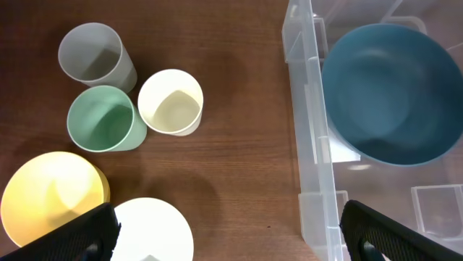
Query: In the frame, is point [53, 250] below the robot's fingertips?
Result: Yes.
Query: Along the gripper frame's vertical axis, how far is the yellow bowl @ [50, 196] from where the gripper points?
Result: The gripper's vertical error to the yellow bowl @ [50, 196], expressed in its own frame, is 0.150 m down.
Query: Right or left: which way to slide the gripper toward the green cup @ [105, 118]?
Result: Left, judging by the image.
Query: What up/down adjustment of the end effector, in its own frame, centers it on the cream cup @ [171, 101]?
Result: The up/down move of the end effector in its own frame that lines it up with the cream cup @ [171, 101] is 0.042 m down.
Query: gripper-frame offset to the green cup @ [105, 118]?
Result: Measured from the fingertips in the gripper's frame, the green cup @ [105, 118] lies 0.178 m to the left, 0.056 m down and 0.231 m forward.
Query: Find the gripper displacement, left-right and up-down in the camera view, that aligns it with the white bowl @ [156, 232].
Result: Just 0.104 m to the left and 0.194 m down.
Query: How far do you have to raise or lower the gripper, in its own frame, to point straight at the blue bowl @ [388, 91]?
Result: The up/down move of the end effector in its own frame that lines it up with the blue bowl @ [388, 91] is 0.036 m down.
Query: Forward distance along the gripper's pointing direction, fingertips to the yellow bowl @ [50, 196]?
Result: 0.179 m or so.
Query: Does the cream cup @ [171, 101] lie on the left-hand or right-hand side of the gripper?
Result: My answer: left.
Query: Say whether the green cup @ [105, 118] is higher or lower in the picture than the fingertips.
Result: In the picture, the green cup @ [105, 118] appears higher than the fingertips.
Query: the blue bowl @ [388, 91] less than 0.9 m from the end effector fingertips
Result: Yes
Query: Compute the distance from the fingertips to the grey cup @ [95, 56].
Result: The grey cup @ [95, 56] is 0.336 m away.
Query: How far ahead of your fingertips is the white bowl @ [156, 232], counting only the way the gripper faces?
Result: That'd be 0.157 m.
